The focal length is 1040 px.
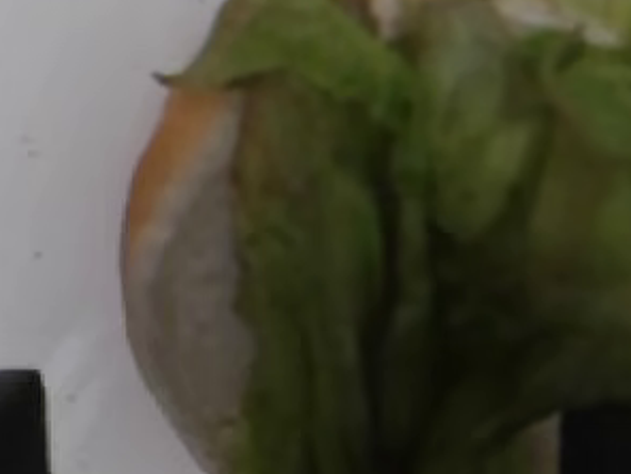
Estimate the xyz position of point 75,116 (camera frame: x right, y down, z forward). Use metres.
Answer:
(-0.036, -0.018, 0.155)

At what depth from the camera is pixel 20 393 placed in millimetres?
110

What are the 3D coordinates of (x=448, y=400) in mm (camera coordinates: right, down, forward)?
(15, 19, 122)

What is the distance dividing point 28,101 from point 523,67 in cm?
7.7

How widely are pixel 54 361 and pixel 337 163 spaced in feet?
0.258

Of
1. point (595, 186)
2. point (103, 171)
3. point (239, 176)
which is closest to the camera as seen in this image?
point (595, 186)

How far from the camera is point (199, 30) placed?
0.479 feet

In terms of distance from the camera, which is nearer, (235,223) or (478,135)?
(478,135)

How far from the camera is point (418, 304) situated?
118 mm

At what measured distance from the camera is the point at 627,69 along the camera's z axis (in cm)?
11.5

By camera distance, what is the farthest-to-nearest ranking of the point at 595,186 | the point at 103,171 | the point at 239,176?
the point at 103,171, the point at 239,176, the point at 595,186

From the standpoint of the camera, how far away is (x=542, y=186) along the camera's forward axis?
11.3 cm

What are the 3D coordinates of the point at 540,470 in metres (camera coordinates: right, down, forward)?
(0.027, 0.028, 0.130)

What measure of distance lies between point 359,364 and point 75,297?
65mm

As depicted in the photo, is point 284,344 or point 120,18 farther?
point 120,18

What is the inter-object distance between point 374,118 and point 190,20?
0.130 feet

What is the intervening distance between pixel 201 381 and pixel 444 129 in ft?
0.186

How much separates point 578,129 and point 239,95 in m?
0.043

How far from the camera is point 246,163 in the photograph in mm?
130

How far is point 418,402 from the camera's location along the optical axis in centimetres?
12.2

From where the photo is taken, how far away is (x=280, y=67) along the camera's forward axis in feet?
0.405

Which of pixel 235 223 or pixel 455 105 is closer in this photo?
pixel 455 105

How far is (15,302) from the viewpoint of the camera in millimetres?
171
